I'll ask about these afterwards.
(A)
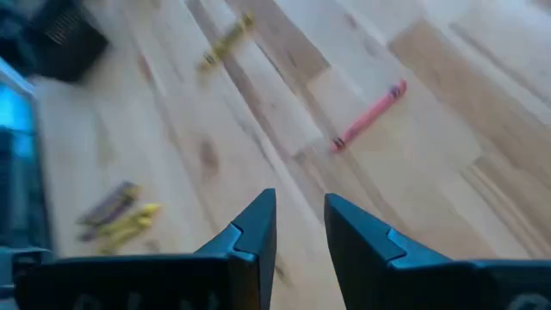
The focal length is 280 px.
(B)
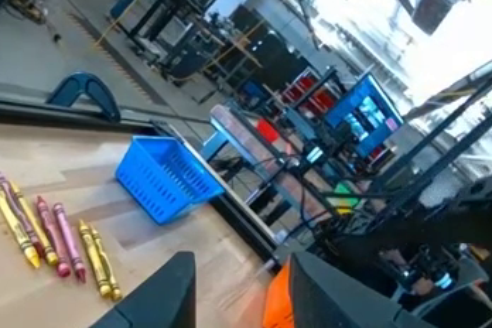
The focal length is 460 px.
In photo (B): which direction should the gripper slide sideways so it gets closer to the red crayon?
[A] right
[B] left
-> B
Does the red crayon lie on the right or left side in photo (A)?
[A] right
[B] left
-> A
